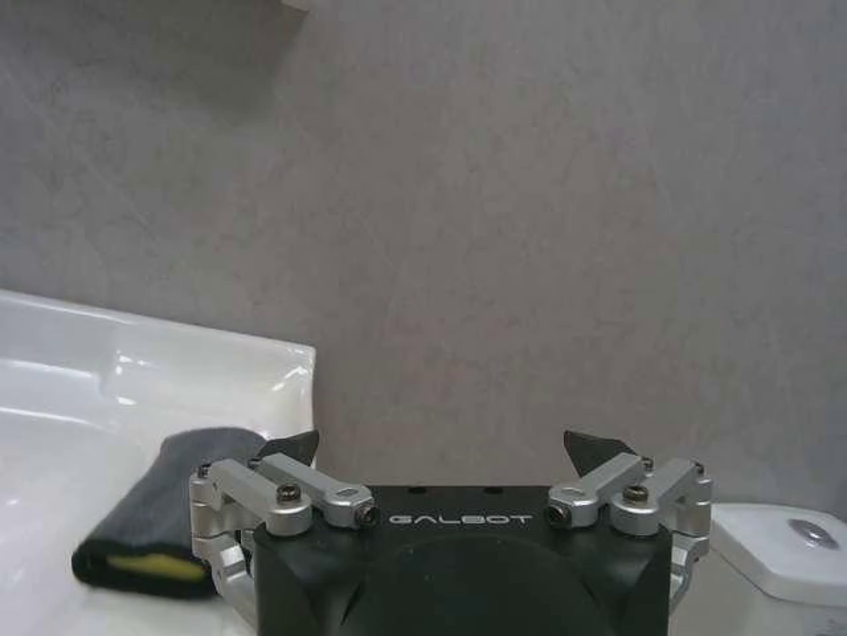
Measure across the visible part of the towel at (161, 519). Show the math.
Physical size ≈ 13.4 cm
Edges: (135, 592), (195, 430)
Apparent size = √((195 − 135)² + (592 − 430)²) = 173 px
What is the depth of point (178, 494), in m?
0.356
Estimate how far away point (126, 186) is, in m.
0.556
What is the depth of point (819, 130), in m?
0.731
